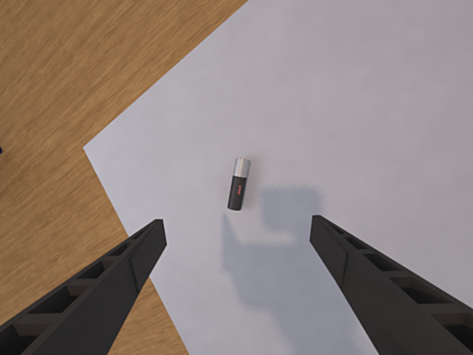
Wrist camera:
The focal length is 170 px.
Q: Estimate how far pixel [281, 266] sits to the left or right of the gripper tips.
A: 2.3 inches to the right.
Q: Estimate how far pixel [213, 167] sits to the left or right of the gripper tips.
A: 1.3 inches to the left.
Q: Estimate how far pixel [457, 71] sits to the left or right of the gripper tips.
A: 8.7 inches to the right.
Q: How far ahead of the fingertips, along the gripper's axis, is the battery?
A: 4.4 inches.
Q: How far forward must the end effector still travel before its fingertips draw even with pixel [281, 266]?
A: 3.5 inches.
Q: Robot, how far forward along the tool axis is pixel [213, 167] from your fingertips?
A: 5.6 inches.
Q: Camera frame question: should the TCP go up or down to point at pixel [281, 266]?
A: Down.
